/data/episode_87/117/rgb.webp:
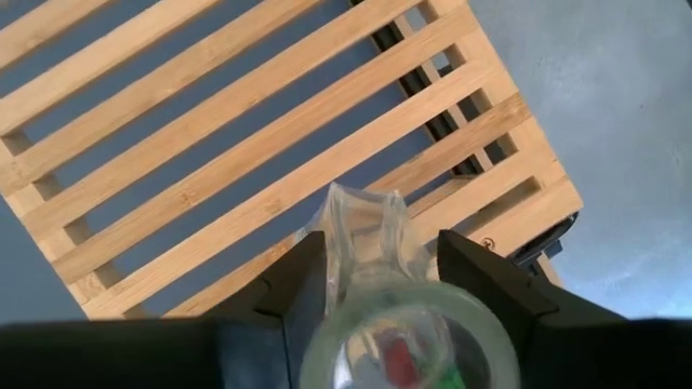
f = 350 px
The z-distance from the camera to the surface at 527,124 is one hundred eighty-three millimetres.
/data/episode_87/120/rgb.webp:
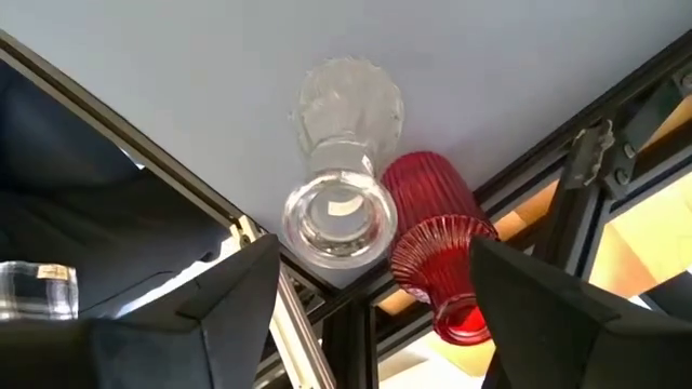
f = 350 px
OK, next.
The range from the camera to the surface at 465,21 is two hundred eight millimetres.
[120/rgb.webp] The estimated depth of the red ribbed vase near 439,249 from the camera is one hundred seventy-two millimetres.
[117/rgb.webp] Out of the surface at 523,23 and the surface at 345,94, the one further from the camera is the surface at 523,23.
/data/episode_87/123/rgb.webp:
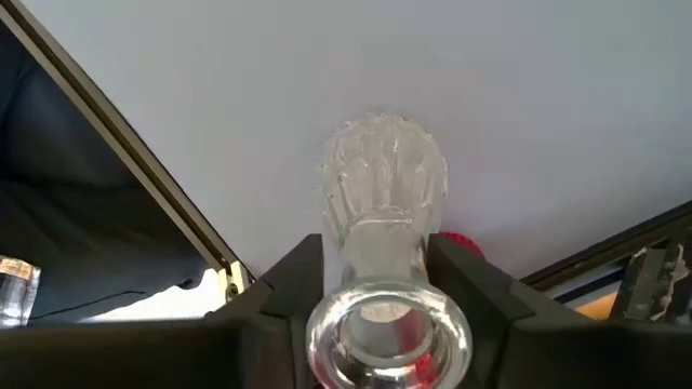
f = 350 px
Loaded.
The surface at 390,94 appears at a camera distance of one hundred ninety-five millimetres.
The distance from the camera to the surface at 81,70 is two hundred nine millimetres.
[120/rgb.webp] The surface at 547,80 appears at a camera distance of two hundred twenty-two millimetres.
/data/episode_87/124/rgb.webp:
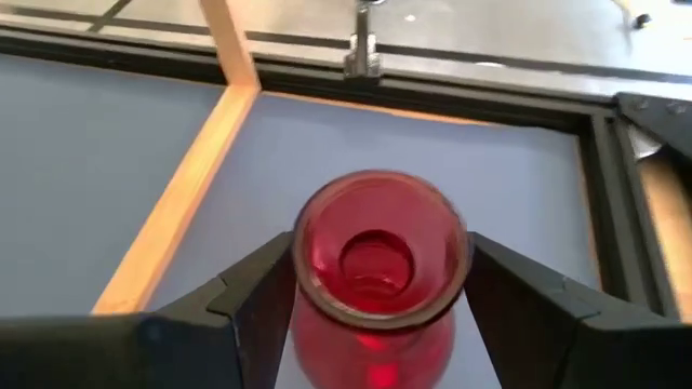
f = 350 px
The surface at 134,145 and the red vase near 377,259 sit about two hundred six millimetres from each other.
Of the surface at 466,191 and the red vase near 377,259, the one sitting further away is the surface at 466,191.
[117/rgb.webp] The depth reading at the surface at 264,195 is one hundred eighty-two millimetres.
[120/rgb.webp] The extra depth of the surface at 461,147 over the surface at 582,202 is sixty-three millimetres.
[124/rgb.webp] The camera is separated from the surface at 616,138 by two hundred eleven millimetres.
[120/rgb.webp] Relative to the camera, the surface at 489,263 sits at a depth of ninety-six millimetres.
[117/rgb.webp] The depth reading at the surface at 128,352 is thirty-five millimetres.
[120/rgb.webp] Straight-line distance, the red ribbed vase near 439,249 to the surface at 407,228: twenty millimetres.
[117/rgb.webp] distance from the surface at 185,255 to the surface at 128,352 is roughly one hundred sixty-one millimetres
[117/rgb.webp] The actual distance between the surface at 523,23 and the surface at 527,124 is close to one thousand two hundred thirty-two millimetres.
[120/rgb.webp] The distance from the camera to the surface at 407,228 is one hundred eighty-five millimetres.
